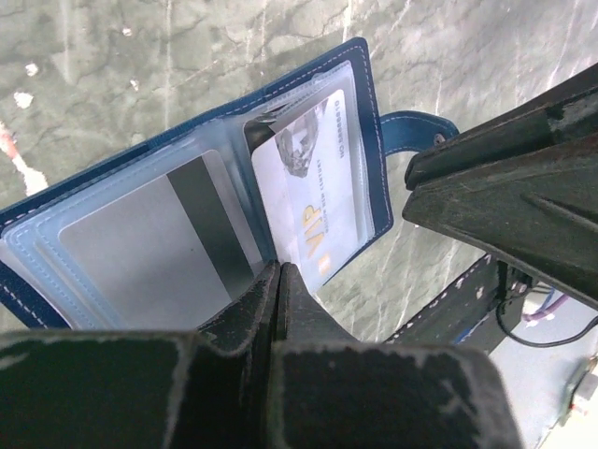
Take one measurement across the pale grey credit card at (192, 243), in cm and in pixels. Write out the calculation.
Actual size ≈ 5.2 cm
Edge pixels: (100, 292), (244, 217)
Size in pixels = √((244 − 100)² + (292 − 217)²) = 162 px
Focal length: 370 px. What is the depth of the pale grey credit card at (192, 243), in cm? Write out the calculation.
Depth = focal length × actual size / size in pixels = 370 × 5.2 / 162 = 11.9 cm
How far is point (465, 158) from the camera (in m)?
0.12
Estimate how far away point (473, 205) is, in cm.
11.5
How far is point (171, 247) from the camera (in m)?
0.12
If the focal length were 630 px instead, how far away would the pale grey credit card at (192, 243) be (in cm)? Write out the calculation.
Depth = focal length × actual size / size in pixels = 630 × 5.2 / 162 = 20.2 cm
